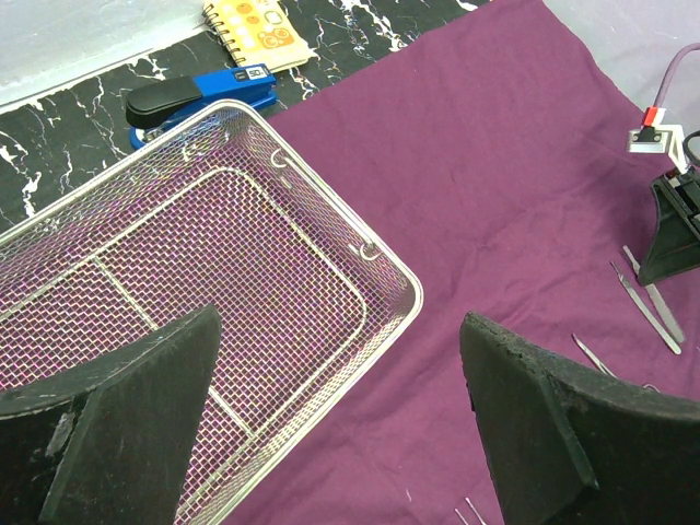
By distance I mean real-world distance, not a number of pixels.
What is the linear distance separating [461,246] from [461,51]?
0.263m

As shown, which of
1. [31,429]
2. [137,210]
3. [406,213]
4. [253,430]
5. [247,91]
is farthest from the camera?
[406,213]

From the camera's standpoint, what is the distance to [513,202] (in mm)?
487

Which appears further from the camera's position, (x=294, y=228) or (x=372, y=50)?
(x=372, y=50)

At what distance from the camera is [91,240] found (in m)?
0.367

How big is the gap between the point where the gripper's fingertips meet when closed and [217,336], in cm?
4.2

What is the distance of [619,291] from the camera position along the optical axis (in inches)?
19.20

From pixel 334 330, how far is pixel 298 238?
95mm

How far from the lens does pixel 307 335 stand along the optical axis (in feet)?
1.285

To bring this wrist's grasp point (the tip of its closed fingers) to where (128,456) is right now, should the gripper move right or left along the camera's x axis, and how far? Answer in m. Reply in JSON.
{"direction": "left", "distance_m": 0.042}

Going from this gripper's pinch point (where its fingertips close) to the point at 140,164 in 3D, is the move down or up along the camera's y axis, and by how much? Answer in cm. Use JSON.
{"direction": "up", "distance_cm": 10.1}

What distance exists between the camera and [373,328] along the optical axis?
1.325 ft

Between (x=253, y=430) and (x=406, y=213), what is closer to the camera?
(x=253, y=430)

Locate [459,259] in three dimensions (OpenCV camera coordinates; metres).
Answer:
(0.123, -0.006, 0.450)

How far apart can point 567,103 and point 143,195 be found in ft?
1.718

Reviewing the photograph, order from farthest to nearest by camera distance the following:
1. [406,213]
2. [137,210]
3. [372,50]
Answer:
[372,50] > [406,213] > [137,210]

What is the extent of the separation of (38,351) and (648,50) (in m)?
0.781

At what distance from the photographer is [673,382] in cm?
46.9

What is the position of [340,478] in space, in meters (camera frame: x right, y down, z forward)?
(-0.001, 0.181, 0.362)

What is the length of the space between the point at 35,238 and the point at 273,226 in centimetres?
19.1

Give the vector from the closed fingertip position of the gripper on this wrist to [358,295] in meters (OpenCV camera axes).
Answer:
(0.017, 0.010, 0.262)

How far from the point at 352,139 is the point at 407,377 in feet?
0.835

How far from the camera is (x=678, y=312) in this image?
1.629ft

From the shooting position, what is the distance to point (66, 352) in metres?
0.344

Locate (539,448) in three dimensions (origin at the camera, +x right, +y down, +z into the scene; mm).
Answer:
(41, 38, 88)

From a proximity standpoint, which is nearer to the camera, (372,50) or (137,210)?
(137,210)

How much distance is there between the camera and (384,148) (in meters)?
0.470
